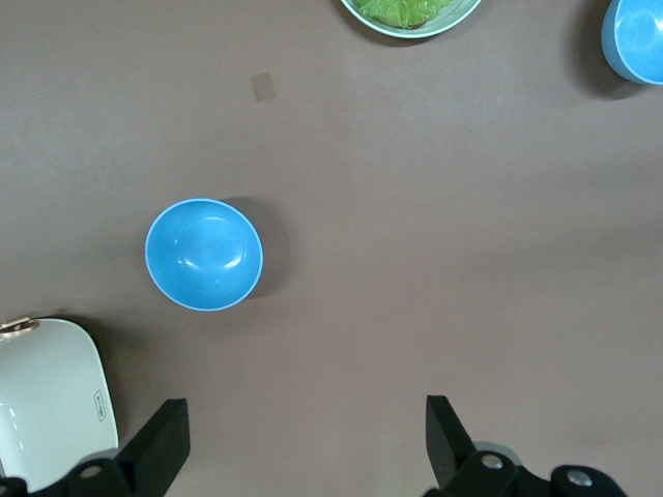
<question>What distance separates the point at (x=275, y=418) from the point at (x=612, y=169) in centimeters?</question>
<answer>57 cm.</answer>
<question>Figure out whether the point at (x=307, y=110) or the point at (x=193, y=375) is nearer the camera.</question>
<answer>The point at (x=307, y=110).</answer>
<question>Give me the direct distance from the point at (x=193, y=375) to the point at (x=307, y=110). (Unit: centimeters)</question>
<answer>39 cm.</answer>
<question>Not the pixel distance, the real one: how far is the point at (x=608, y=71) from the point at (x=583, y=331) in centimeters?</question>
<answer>35 cm.</answer>
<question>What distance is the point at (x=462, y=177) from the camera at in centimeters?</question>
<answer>51 cm.</answer>
